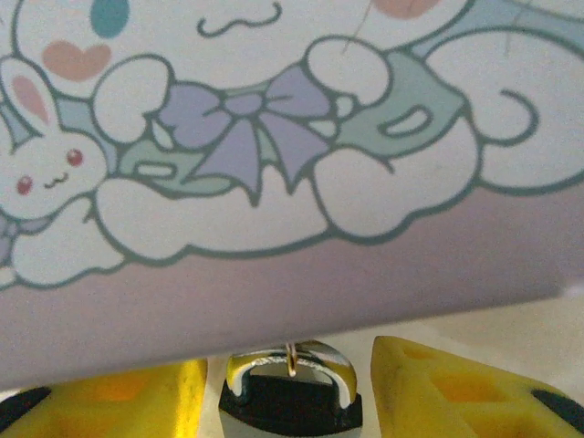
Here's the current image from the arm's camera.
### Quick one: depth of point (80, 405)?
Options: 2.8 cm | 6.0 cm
6.0 cm

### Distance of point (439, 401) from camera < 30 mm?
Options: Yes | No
No

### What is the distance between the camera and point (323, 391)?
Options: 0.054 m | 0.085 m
0.085 m

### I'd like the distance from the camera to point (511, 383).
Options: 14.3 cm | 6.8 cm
6.8 cm

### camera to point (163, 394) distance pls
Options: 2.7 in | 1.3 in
2.7 in

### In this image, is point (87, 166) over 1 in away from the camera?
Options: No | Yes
Yes

